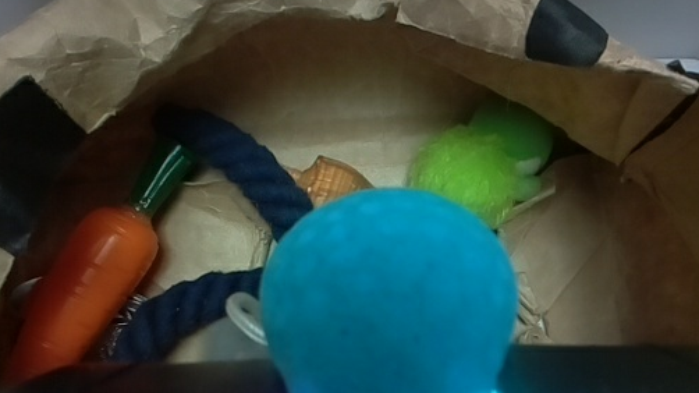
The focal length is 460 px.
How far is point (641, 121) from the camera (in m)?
0.132
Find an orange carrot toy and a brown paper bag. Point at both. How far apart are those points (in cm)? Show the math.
Orange carrot toy: pixel (110, 250), depth ≈ 16.4 cm
Brown paper bag: pixel (346, 41), depth ≈ 16.6 cm
Difference across the image ≈ 11.5 cm
Depth difference = 16.6 - 16.4 = 0.2 cm
Distance = √(difference across the image² + depth difference²) = √(11.5² + 0.2²) = 11.5 cm
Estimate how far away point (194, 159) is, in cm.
18.5
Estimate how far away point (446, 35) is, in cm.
13.4
